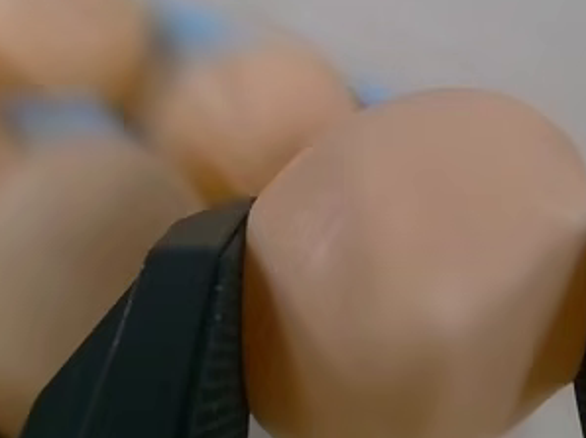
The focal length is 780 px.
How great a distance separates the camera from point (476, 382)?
0.080 meters

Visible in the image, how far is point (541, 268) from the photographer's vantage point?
0.260 feet

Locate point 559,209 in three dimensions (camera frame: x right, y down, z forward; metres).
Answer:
(0.029, -0.001, 0.082)

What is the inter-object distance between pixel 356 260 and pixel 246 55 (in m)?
0.088

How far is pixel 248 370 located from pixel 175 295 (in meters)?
0.017

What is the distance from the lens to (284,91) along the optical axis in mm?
149

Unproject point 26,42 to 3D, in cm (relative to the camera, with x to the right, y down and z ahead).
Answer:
(-5.2, -3.5, 15.3)

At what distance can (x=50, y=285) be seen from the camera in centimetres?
10.5

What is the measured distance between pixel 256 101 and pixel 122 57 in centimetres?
3.4

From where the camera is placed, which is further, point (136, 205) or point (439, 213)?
point (136, 205)

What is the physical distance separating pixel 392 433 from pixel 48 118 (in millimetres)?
96

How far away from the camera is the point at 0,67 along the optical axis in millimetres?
150

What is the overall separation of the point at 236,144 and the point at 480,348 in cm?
7.6

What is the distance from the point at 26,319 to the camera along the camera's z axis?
104 mm

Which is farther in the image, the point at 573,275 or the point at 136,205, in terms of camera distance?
the point at 136,205

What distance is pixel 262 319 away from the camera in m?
0.083

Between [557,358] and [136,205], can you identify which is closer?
[557,358]

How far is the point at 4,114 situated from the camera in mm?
146

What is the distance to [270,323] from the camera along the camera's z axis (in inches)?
3.26

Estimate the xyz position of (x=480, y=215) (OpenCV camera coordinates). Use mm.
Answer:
(20, 0, 80)

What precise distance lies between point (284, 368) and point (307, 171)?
0.86 inches
